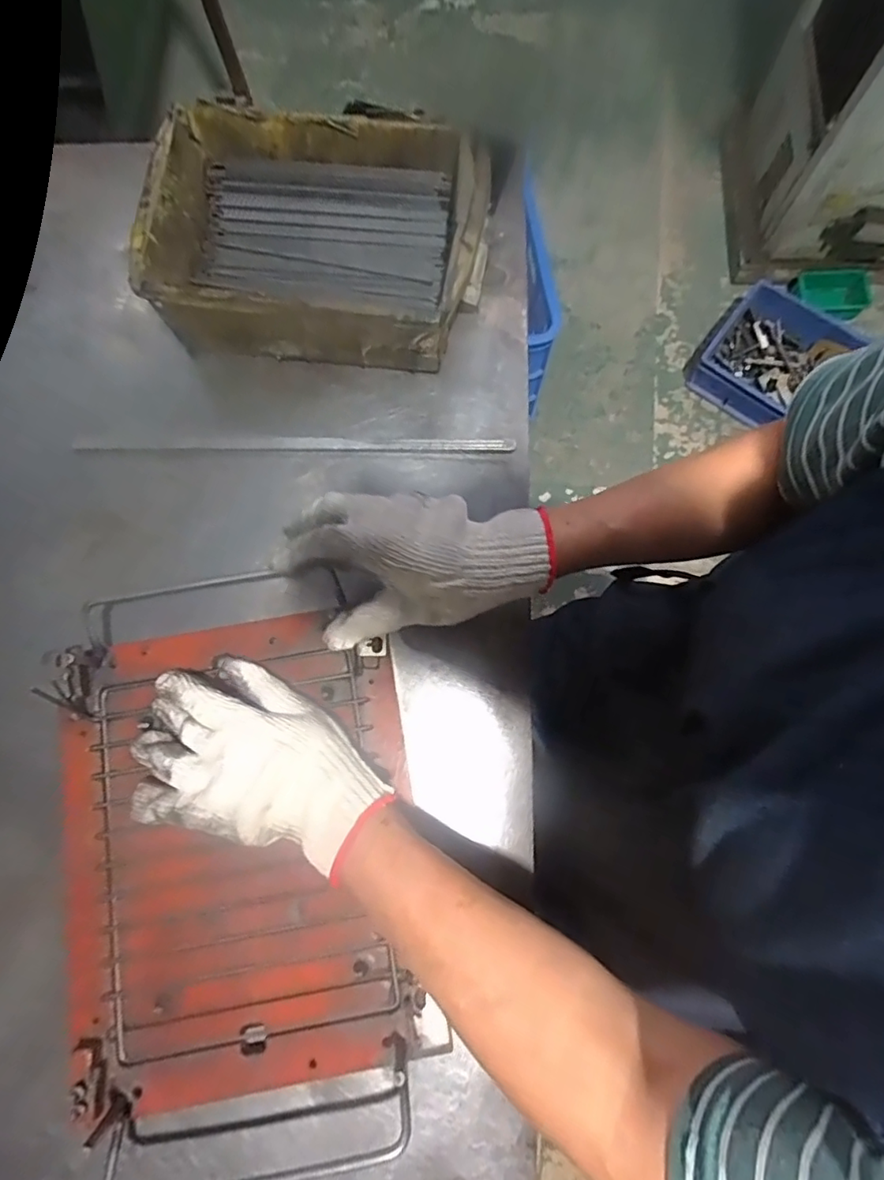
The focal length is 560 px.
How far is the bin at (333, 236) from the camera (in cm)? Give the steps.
Edge pixels: (129, 238), (484, 236)
Actual size ~ 29.3 cm
Size in pixels = sqrt((484 - 129)**2 + (238 - 236)**2) = 355 px
Depth = focal length * actual size / size in pixels = 560 * 29.3 / 355 = 46.2 cm
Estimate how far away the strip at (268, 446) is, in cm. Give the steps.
Edge pixels: (72, 443), (515, 446)
Actual size ~ 36.6 cm
Size in pixels = sqrt((515 - 72)**2 + (446 - 443)**2) = 443 px
Depth = focal length * actual size / size in pixels = 560 * 36.6 / 443 = 46.3 cm
